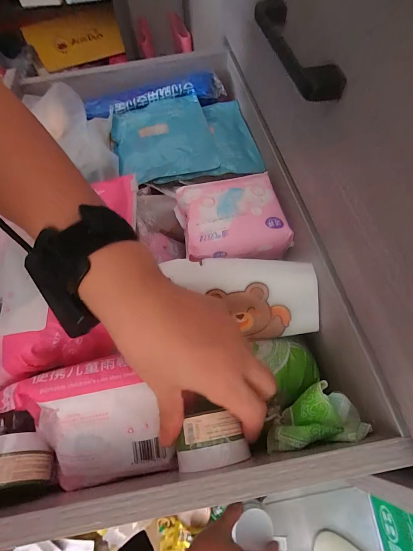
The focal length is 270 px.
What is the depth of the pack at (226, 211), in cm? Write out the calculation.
Opposite edges: (176, 216), (285, 217)
True size ~ 11.9 cm
Apparent size = sqrt((285 - 176)**2 + (217 - 216)**2) = 109 px
Depth = focal length * true size / apparent size = 270 * 11.9 / 109 = 29.5 cm
